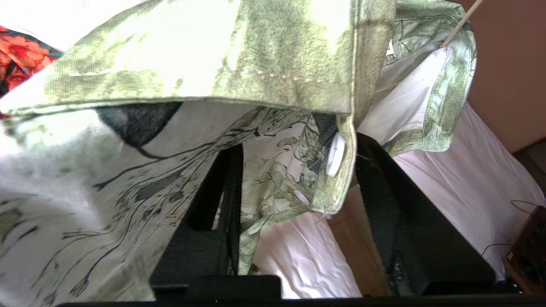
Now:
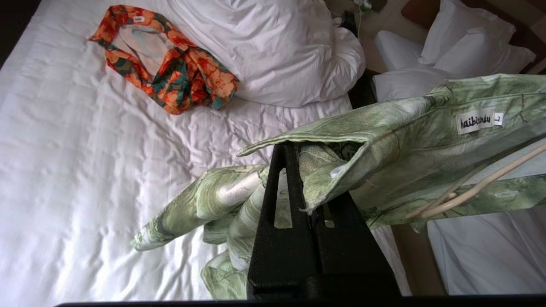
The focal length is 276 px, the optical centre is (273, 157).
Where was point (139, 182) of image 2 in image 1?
out of view
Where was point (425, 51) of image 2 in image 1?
out of view
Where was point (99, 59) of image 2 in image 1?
out of view
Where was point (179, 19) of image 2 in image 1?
out of view
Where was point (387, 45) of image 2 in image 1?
out of view
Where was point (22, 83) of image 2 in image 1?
out of view
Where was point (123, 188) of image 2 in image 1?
out of view
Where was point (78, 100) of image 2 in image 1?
out of view
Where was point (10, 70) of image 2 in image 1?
out of view
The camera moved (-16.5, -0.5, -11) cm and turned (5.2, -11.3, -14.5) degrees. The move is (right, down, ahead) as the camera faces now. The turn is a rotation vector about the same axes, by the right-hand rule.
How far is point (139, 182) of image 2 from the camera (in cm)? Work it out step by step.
Match in image 1: out of view, so can't triangulate
Depth ≈ 68.6 cm
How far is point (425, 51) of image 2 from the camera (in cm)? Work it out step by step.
Match in image 1: out of view, so can't triangulate
Depth ≈ 186.2 cm
